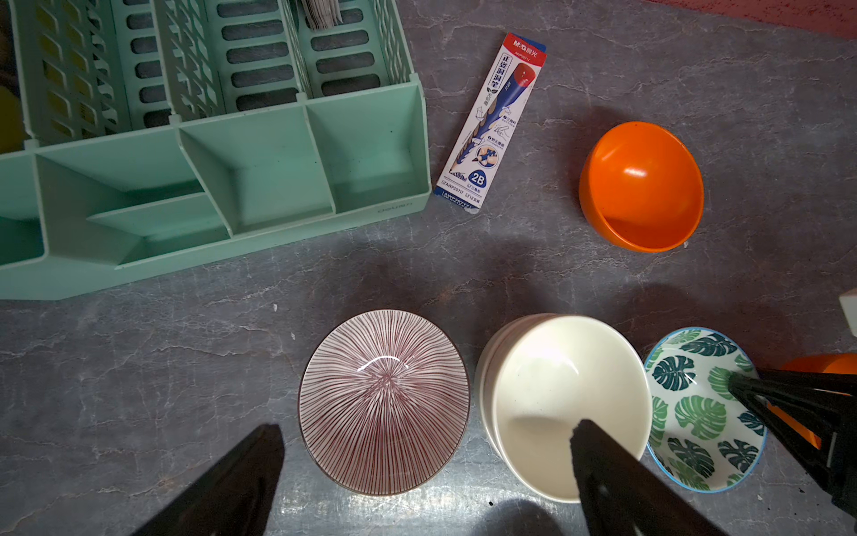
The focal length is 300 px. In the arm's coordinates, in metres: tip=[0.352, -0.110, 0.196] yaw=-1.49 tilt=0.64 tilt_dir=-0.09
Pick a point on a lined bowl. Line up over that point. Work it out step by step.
Lined bowl: pixel (384, 398)
Where the gripper would land: (401, 363)
Offset right in the picture ≈ -0.013 m
Offset up in the picture ≈ -0.026 m
Picture right, in the arm's axes = (cos(yaw), sin(yaw)) = (cos(-1.49), sin(-1.49)) = (0.081, -0.997)
Picture up, in the arm's axes = (-sin(yaw), cos(yaw)) = (0.997, 0.081)
Move = offset right * picture right + offset up * picture up = -0.013 * (0.081, -0.997) + (-0.026) * (0.997, 0.081) = (-0.027, 0.011) m
Target = tip + move = (0.352, -0.110) + (-0.027, 0.011) = (0.325, -0.099) m
Length of the move = sqrt((-0.027)^2 + 0.011^2) = 0.029 m
Lined up before the move (within 0.02 m)? 0.029 >= 0.02, so no
